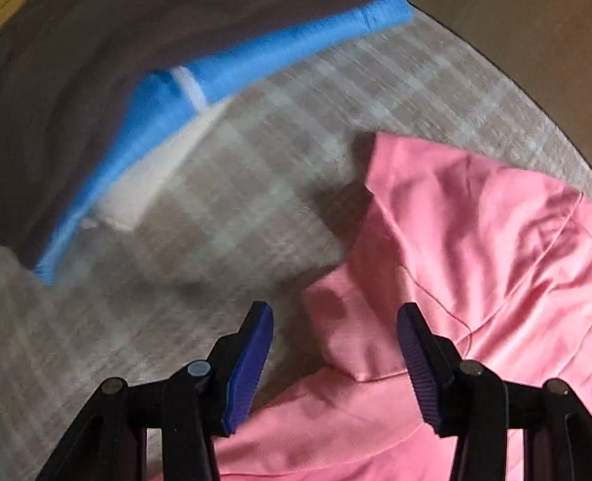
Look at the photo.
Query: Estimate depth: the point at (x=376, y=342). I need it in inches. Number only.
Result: 4.8
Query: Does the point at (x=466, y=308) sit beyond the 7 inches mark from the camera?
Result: no
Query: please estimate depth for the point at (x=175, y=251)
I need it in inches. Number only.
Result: 5.3
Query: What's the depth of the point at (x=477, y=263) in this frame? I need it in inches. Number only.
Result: 5.1
